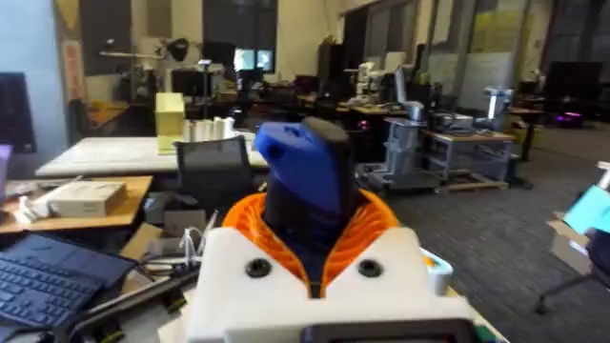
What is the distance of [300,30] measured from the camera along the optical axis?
5.425 metres

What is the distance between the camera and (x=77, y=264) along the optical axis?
2.560 feet

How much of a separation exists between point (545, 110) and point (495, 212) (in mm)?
2964

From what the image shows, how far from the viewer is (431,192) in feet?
12.560

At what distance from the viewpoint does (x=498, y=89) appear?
4.124 meters

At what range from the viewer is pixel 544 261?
260.1 centimetres

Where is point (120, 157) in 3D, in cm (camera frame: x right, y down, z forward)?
(-109.7, -5.4, 202.9)

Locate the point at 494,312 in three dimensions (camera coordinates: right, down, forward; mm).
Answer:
(1072, 843, 2019)

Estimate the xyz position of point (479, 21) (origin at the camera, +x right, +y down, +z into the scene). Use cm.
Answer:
(221.1, -188.9, 451.5)

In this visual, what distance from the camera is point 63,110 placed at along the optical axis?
2576 millimetres

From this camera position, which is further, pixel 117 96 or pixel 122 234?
pixel 117 96

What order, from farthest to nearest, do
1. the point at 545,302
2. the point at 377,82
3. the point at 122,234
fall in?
the point at 377,82
the point at 545,302
the point at 122,234

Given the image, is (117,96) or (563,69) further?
(563,69)

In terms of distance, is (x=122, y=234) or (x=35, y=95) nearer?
(x=122, y=234)

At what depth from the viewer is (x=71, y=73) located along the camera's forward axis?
9.126ft

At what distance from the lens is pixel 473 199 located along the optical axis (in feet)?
12.205

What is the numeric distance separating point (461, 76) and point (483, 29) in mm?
631

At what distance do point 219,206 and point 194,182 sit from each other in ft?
0.600

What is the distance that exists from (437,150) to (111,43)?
13.217ft

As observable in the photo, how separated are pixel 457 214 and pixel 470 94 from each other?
7.031 ft

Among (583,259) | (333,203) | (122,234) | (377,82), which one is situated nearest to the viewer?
(333,203)

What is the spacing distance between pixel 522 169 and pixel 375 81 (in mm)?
2455

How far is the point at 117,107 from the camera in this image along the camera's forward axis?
381.7 cm
